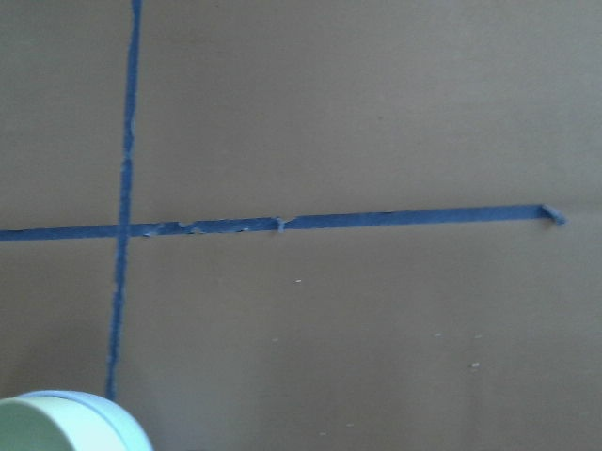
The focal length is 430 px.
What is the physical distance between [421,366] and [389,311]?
0.141 ft

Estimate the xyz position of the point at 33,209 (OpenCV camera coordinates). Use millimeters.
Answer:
(-220, -12, 355)

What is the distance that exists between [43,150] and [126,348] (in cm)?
17.9

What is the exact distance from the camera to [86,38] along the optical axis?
374 millimetres

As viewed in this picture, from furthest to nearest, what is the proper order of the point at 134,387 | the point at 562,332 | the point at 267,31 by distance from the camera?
the point at 267,31
the point at 134,387
the point at 562,332

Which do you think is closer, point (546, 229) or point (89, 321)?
point (546, 229)

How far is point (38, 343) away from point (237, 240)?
175 mm

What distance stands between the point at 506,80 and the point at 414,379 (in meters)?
0.23

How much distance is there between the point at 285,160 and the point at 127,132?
0.439ft

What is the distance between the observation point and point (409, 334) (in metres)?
0.31

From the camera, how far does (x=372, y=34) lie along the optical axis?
344 millimetres

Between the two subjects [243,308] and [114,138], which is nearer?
[243,308]

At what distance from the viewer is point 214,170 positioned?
341 mm

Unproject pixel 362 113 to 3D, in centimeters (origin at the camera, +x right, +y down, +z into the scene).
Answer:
(4.6, -8.5, 33.5)

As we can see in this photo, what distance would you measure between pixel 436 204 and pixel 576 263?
0.332 ft

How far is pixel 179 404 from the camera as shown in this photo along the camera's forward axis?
1.037ft

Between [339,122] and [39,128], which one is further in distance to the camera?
[39,128]

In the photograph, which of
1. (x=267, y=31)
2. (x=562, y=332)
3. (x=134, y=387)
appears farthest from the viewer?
(x=267, y=31)

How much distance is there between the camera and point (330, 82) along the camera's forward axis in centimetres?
34.2

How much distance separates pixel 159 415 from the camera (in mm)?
317

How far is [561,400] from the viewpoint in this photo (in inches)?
11.30

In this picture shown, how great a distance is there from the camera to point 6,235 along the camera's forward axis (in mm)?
355

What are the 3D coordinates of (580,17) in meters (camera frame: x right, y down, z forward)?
(0.209, -0.155, 0.324)
